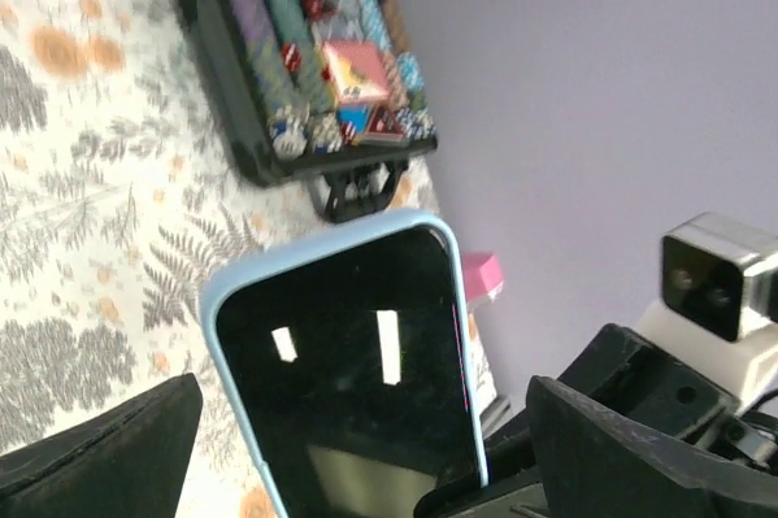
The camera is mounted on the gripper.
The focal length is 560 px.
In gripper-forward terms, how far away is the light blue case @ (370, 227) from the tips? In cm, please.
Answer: 3.4cm
